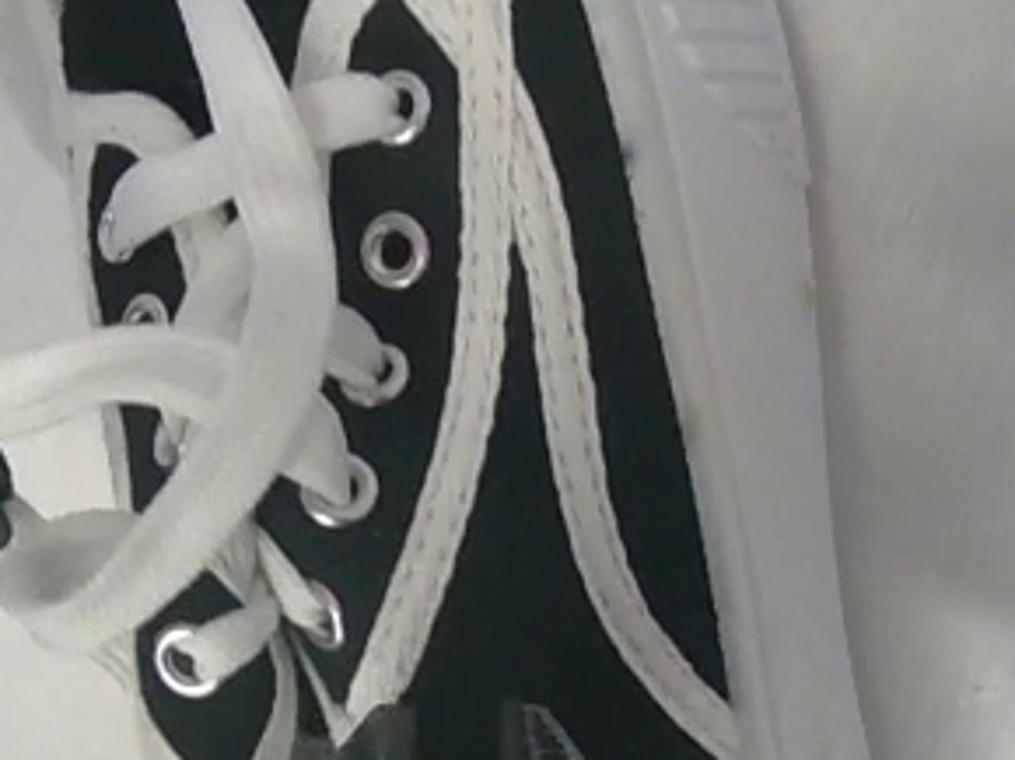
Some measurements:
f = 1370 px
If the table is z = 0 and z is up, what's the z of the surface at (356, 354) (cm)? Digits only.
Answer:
5.2
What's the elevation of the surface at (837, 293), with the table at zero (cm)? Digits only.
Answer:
0.0
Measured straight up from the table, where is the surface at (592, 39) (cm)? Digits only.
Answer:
3.6
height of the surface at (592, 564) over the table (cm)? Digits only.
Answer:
4.9
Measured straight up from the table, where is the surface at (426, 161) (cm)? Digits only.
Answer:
4.5
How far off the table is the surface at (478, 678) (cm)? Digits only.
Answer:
5.8
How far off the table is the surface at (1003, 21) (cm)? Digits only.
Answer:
0.0
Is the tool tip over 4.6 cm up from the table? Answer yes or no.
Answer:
Yes.
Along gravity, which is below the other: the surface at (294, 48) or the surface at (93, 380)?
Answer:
surface at (294, 48)
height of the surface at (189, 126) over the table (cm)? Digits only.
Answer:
4.6
